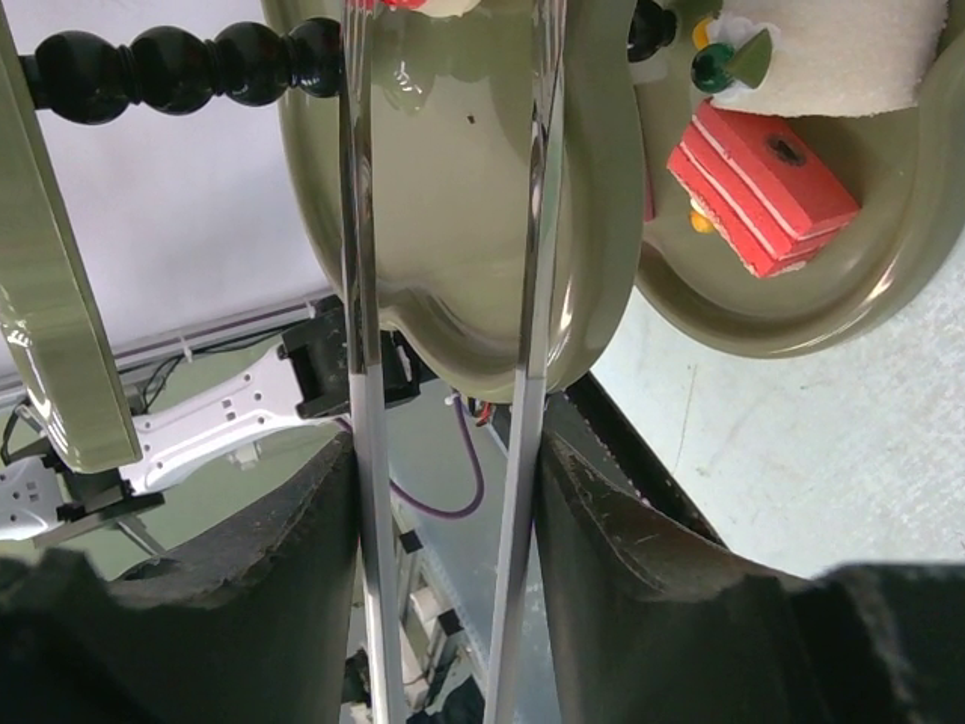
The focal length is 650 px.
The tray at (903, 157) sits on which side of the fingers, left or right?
right
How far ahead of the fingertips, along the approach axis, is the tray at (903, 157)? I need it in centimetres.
10.1
